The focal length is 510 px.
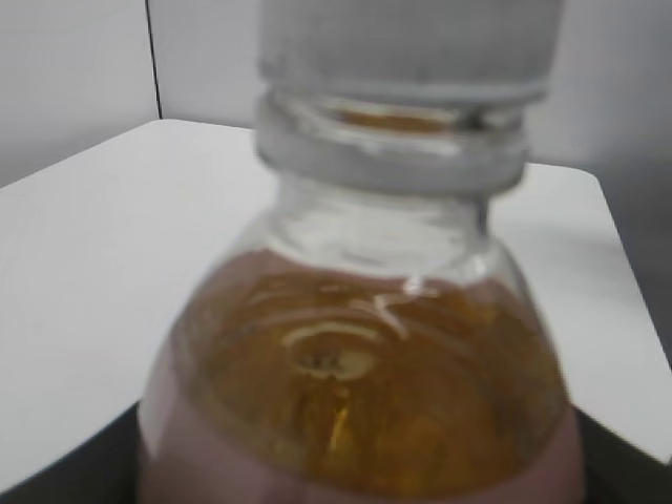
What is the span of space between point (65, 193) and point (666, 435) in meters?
0.504

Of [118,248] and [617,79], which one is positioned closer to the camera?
[118,248]

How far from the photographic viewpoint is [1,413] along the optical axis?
26.5cm

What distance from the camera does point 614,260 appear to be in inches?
16.70

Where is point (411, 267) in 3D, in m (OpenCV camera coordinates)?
(0.059, 0.025, 0.403)

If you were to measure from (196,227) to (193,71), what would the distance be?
33.5 cm

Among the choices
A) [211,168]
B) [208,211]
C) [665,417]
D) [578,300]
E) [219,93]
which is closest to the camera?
[665,417]

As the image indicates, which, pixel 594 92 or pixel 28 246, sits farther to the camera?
pixel 594 92

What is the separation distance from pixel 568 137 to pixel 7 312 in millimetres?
583

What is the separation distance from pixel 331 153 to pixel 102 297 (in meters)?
0.257

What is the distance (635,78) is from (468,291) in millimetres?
360

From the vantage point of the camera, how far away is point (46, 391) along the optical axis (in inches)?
11.00

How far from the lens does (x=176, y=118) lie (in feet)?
2.411

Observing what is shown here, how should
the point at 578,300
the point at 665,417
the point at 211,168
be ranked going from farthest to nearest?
the point at 211,168 → the point at 578,300 → the point at 665,417

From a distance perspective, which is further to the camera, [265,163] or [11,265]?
[265,163]

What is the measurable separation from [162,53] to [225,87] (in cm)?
9.5

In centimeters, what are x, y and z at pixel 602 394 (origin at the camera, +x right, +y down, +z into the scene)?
(14.9, 8.9, 29.2)

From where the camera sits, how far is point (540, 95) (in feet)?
1.964

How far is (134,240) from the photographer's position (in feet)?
1.385

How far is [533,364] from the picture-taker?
0.309 m

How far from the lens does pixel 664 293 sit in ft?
2.134

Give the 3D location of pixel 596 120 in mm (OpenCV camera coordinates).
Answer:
(298, -130, 594)

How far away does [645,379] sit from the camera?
30.4cm
